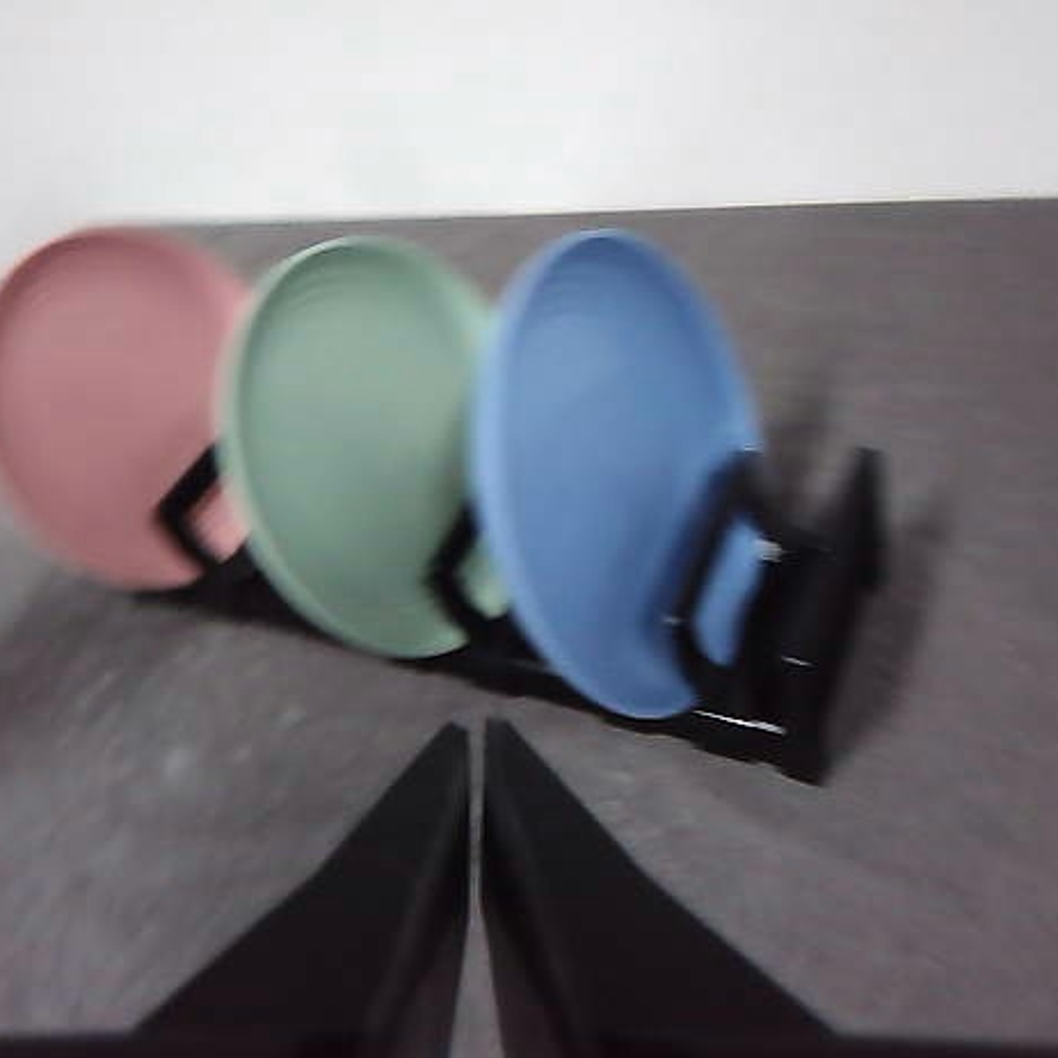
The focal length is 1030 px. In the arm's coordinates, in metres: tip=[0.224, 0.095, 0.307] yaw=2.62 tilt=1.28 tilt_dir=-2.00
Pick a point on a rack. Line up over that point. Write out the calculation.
Rack: at (796, 627)
Going straight down, the gripper lands: below the picture
Gap right in the picture ≈ 0.064 m
Gap up in the picture ≈ 0.195 m
Picture right, in the arm's axes = (cos(yaw), sin(yaw)) = (cos(2.62), sin(2.62)) = (-0.867, 0.498)
Picture up, in the arm's axes = (-sin(yaw), cos(yaw)) = (-0.498, -0.867)
Move = gap right × picture right + gap up × picture up = 0.064 × (-0.867, 0.498) + 0.195 × (-0.498, -0.867) = (-0.153, -0.137) m
Target = tip + move = (0.224, 0.095) + (-0.153, -0.137) = (0.071, -0.042) m
Distance to move = √((-0.153)² + (-0.137)²) = 0.205 m
Lined up before the move (within 0.02 m)? 0.205 ≥ 0.02, so no
